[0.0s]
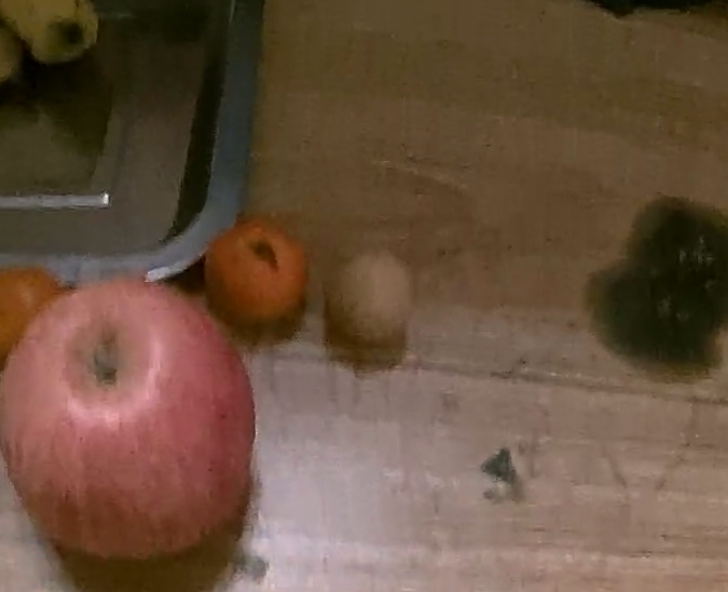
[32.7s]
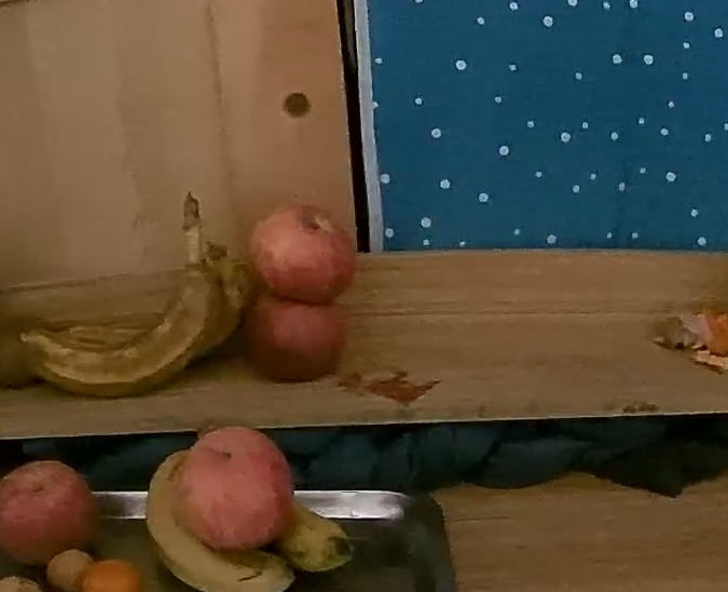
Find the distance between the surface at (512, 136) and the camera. about 57.6 cm
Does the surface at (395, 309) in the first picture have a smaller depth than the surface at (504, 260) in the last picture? yes
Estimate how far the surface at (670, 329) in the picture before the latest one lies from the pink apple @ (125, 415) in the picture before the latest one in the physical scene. about 18.3 cm
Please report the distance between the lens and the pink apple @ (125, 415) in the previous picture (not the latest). about 16.5 cm
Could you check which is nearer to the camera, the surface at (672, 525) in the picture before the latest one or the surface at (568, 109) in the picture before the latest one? the surface at (672, 525) in the picture before the latest one
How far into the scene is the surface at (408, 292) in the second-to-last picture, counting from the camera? about 23.0 cm
